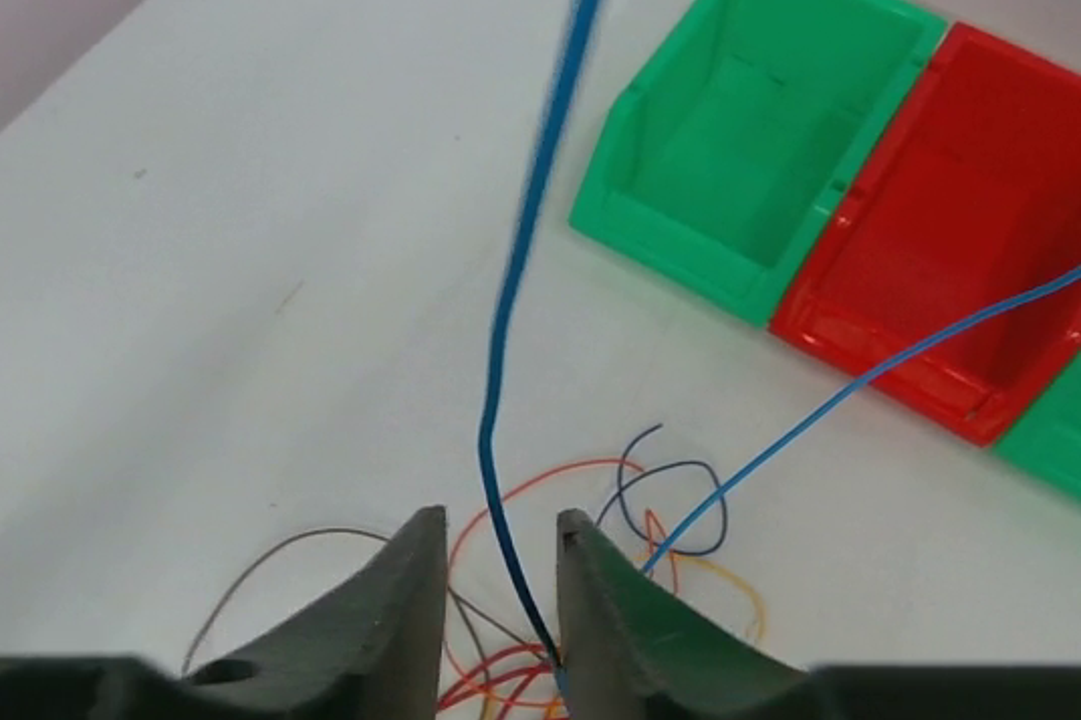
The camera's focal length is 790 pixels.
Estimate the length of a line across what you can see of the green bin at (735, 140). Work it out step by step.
Real size ≈ 11.9 cm
Opposite edges: (652, 58), (851, 181)
Size in pixels = √((851 − 652)² + (181 − 58)²) = 234 px
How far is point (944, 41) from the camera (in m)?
0.396
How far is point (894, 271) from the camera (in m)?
0.438
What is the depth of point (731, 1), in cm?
43.7
